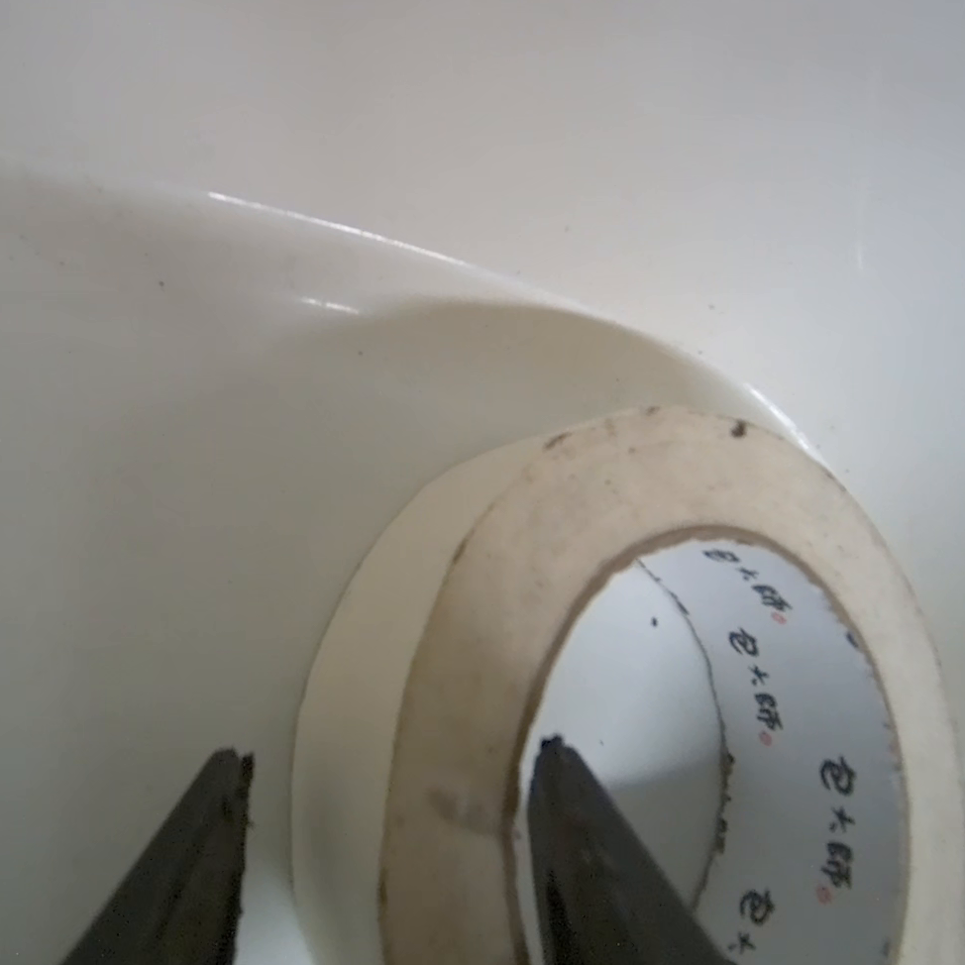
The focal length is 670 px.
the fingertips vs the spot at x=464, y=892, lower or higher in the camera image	higher
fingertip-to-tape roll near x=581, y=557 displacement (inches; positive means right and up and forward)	+1.0, +1.1, +0.6
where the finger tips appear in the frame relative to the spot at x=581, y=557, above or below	below
